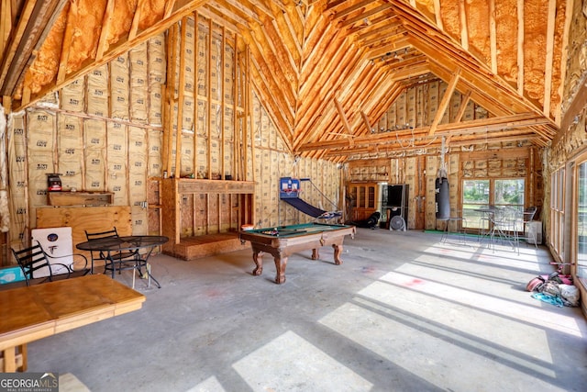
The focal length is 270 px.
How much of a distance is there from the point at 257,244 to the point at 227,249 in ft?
7.93

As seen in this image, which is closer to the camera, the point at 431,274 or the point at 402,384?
the point at 402,384

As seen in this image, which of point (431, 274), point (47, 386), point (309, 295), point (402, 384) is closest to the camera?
point (47, 386)

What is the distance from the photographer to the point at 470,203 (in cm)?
1072

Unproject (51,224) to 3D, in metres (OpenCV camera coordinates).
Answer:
(-4.40, 0.52, 4.95)

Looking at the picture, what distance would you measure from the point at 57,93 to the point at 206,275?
461cm

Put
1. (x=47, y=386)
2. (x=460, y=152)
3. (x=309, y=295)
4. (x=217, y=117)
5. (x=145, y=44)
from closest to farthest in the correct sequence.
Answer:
(x=47, y=386) < (x=309, y=295) < (x=145, y=44) < (x=217, y=117) < (x=460, y=152)

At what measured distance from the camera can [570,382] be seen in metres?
2.31

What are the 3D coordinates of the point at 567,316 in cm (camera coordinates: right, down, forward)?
(357, 157, 354)

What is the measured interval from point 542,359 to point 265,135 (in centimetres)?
866

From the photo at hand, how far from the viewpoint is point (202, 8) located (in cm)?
692

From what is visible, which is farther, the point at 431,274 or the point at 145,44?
the point at 145,44

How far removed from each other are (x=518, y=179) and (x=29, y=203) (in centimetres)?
1387

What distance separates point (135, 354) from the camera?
105 inches

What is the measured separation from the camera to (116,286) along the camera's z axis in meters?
2.22

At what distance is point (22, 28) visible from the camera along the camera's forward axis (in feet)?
10.1

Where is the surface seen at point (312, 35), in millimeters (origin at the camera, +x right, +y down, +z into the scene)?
(474, -4047, 6859)

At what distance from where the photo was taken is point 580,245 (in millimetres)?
4230

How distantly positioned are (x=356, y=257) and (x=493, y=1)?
5.29m

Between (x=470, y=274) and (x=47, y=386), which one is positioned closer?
(x=47, y=386)

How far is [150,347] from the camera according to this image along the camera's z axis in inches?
110

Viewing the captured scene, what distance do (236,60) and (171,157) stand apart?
12.1 feet

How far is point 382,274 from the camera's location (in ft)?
17.3
